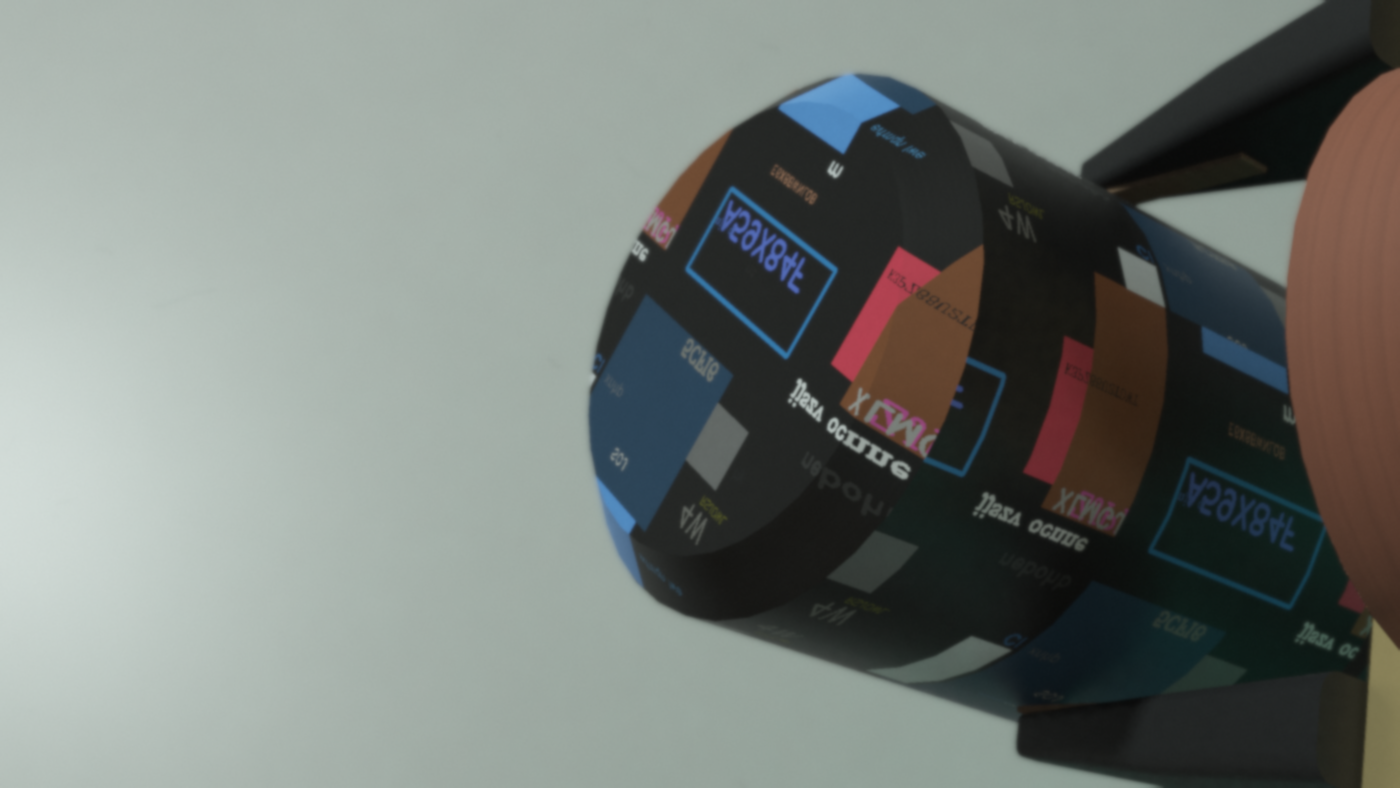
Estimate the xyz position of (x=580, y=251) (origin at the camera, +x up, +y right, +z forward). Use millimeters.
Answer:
(73, -61, 1154)

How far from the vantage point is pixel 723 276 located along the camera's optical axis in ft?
0.868

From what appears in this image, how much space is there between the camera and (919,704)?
1067 millimetres

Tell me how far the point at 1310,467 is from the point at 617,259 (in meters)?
0.944

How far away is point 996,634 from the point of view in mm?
257

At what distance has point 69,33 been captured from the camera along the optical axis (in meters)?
1.197

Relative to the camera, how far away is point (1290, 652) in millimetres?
276

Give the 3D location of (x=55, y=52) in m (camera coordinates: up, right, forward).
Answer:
(0.181, -0.341, 1.193)

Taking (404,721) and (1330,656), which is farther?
(404,721)

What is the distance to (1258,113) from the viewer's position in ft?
0.868

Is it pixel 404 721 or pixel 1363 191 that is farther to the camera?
pixel 404 721

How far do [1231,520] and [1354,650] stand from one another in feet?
0.105

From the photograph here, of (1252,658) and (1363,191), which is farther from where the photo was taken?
(1252,658)

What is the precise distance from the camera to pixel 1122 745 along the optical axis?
0.252 meters

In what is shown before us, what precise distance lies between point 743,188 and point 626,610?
0.825m

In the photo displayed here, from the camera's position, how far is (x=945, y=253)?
23.9 cm
